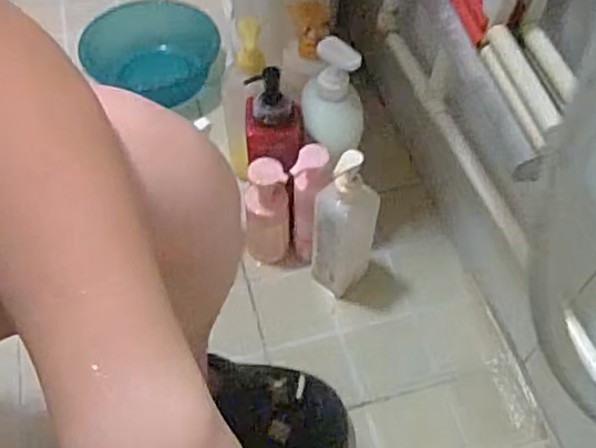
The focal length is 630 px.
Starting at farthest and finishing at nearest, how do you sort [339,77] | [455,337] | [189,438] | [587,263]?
[455,337], [339,77], [587,263], [189,438]

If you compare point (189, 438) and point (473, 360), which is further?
point (473, 360)

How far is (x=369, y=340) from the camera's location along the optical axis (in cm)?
81.2

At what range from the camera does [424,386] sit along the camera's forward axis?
0.78 m

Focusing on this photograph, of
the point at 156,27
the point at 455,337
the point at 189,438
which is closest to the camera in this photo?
the point at 189,438

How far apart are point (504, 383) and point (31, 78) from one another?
0.67 metres

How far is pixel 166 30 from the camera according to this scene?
3.453 feet

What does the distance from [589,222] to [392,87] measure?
392 millimetres

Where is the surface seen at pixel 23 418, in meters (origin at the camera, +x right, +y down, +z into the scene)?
(-0.337, 0.239, 0.772)

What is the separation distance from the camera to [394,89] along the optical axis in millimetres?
887

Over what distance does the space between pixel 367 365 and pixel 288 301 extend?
0.13 metres

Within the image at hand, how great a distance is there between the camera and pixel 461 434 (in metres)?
0.74

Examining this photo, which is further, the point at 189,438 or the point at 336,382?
the point at 336,382

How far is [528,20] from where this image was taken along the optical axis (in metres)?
0.51

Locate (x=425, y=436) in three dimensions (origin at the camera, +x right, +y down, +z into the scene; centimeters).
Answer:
(15.2, 25.1, 74.5)

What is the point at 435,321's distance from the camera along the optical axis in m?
0.82

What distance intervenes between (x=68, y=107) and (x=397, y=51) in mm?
652

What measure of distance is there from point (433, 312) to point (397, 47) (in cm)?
36.0

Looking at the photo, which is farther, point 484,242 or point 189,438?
point 484,242

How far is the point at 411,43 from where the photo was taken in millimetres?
836

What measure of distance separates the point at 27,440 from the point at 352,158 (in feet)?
1.74

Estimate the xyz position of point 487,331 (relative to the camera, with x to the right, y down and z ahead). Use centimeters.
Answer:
(24.2, 13.6, 79.9)

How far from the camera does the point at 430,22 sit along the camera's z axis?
79.7 cm
